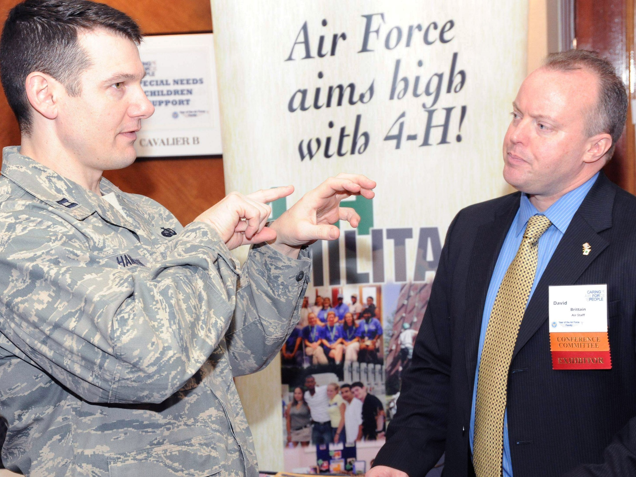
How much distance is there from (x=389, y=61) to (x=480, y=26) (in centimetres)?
38

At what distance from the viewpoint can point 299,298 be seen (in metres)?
1.62

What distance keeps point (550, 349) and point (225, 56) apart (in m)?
1.66

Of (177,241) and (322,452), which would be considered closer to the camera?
(177,241)

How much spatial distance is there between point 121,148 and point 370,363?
1528mm

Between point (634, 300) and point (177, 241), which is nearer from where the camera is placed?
point (177, 241)

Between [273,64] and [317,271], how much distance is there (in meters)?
0.87

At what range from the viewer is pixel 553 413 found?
1561mm

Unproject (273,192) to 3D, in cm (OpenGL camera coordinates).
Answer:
(-11, 11, -141)

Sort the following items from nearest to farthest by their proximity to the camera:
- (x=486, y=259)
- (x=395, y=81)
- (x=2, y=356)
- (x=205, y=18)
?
(x=2, y=356) → (x=486, y=259) → (x=395, y=81) → (x=205, y=18)

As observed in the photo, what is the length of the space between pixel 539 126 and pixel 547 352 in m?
0.65

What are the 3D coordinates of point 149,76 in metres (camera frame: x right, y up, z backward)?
(-0.91, 0.88, -3.21)

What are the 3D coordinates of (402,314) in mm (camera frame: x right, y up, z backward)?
(357, -320, -2499)

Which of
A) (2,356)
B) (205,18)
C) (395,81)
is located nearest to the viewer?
(2,356)

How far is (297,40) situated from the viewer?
2.40 meters

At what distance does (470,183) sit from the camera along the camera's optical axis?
243 cm

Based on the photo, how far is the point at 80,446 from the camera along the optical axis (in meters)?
1.21

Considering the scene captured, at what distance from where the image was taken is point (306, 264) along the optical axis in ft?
5.26

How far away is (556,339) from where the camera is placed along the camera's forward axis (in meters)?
1.57

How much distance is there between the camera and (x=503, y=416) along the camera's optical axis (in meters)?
1.61

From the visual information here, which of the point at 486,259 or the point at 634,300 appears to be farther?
the point at 486,259

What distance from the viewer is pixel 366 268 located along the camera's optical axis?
2.50 meters

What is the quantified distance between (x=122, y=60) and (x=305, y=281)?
2.35ft
